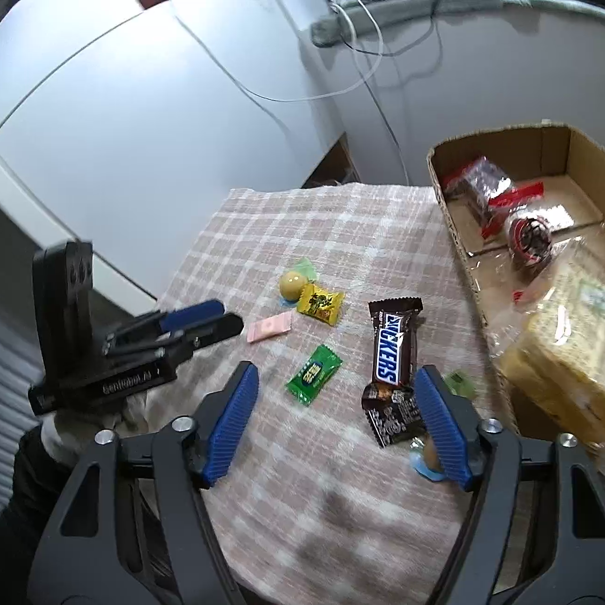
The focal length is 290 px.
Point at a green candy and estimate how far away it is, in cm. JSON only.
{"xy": [314, 375], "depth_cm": 21.0}
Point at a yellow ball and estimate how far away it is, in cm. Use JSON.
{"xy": [293, 283], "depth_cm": 25.7}
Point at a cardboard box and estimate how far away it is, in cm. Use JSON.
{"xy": [542, 140], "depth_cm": 18.6}
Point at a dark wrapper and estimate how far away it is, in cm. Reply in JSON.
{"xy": [391, 412], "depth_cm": 16.8}
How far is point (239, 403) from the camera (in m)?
0.095
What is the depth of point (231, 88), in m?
0.386
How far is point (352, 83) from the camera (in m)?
0.536
